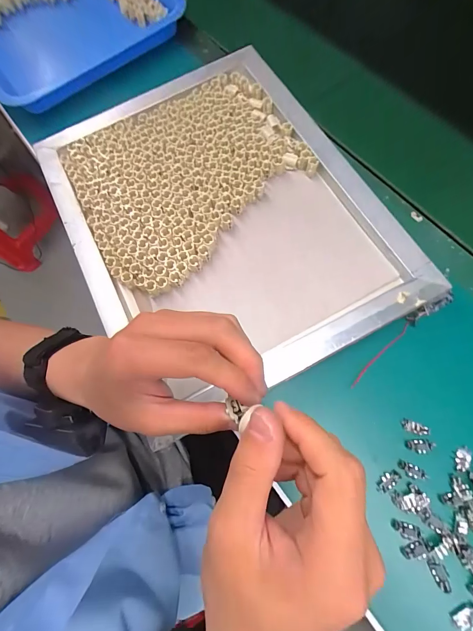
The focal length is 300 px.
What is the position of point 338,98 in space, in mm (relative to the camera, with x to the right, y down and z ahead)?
(153, -327, 455)

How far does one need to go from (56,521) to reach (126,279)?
244 mm

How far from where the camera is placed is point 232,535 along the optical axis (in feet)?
0.44

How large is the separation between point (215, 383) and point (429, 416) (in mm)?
264

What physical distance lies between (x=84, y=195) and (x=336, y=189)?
33.9 cm

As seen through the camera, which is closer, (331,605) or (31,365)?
(331,605)

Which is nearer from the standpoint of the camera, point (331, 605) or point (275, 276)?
point (331, 605)

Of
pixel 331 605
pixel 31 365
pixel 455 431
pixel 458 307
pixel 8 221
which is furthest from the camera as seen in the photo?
pixel 8 221

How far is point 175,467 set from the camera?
0.42 m

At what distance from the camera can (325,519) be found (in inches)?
4.82

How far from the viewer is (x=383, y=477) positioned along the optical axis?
0.30 m

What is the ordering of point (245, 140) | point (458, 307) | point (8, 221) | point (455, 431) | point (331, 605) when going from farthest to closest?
point (8, 221)
point (245, 140)
point (458, 307)
point (455, 431)
point (331, 605)

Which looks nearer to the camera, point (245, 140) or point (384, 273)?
point (384, 273)

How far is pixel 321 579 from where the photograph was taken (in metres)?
0.12

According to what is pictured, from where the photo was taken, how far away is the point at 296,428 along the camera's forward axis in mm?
145

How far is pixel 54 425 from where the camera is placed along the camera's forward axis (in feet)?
0.78

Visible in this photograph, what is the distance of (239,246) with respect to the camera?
1.315 feet

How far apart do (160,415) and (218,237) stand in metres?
0.26

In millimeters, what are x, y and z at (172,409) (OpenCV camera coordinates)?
(-39, 58, 186)

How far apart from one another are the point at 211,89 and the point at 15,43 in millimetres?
509

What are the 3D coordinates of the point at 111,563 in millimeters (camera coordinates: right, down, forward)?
(-104, 207, 252)

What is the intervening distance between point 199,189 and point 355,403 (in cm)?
32.1

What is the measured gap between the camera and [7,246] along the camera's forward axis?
45.82 inches
